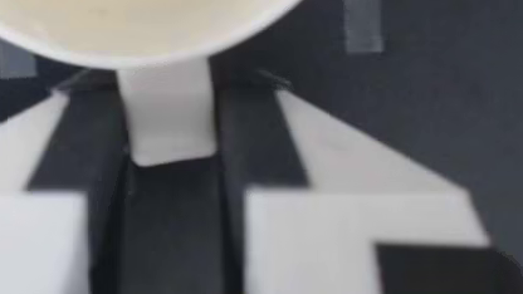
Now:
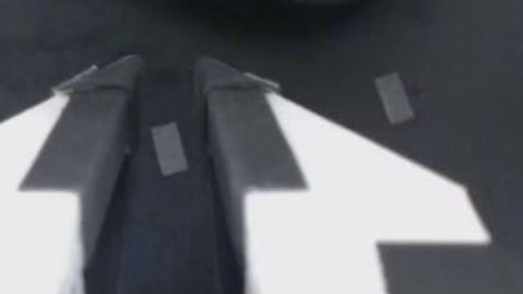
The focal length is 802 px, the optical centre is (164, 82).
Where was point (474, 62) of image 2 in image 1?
out of view
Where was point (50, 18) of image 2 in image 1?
out of view
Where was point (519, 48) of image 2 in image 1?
out of view
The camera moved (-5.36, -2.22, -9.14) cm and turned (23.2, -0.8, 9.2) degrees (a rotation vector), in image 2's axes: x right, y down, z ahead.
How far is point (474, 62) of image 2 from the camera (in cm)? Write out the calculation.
Same point in image 1: out of view, so can't triangulate
Depth by eye ≈ 31.6 cm
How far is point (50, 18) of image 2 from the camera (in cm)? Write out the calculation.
Same point in image 1: out of view, so can't triangulate
Depth by eye ≈ 32.1 cm
